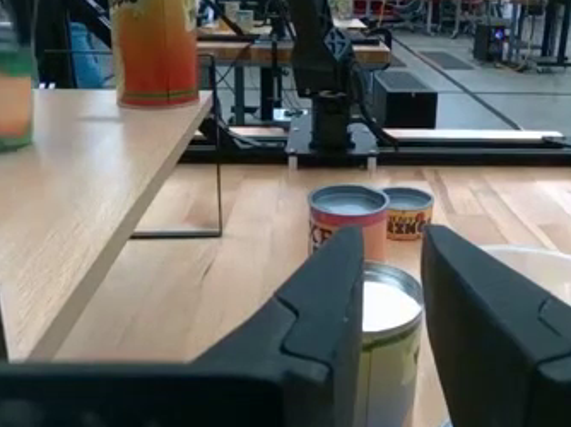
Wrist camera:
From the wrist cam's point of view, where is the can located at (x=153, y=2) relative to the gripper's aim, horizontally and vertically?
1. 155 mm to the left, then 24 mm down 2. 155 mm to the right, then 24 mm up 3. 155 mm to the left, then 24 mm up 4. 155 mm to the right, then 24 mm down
3.
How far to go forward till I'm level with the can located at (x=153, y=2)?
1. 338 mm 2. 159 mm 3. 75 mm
1.
